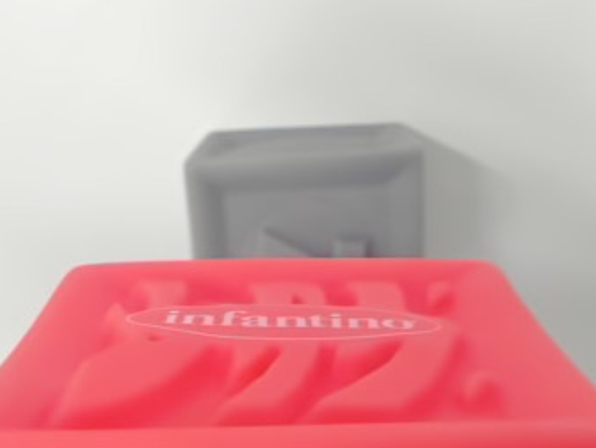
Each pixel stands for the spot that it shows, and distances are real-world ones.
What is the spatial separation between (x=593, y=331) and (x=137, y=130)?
0.144 meters

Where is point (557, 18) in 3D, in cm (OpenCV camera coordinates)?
(6.9, -5.5, 24.5)

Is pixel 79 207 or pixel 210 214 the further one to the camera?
pixel 79 207

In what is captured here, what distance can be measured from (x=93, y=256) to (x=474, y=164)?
0.366ft

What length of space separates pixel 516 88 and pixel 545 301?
6.2 centimetres

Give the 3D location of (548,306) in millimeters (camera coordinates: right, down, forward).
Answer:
(73, 24, 262)

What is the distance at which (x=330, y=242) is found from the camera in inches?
8.18

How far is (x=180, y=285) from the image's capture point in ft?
0.334

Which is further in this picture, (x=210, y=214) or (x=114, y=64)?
(x=114, y=64)

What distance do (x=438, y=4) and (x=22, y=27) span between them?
11.1cm

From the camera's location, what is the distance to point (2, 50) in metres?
0.249

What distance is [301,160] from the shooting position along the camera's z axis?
0.668 feet

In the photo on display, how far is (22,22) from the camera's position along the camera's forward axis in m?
0.247

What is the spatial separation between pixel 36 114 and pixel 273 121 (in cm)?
6.5

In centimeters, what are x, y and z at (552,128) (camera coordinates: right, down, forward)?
(7.0, -2.6, 25.1)

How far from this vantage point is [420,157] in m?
0.203

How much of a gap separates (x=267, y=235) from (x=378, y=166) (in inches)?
1.17

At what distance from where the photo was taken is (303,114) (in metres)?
0.251

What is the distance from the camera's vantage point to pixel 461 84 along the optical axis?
24.9cm

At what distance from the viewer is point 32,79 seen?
250mm
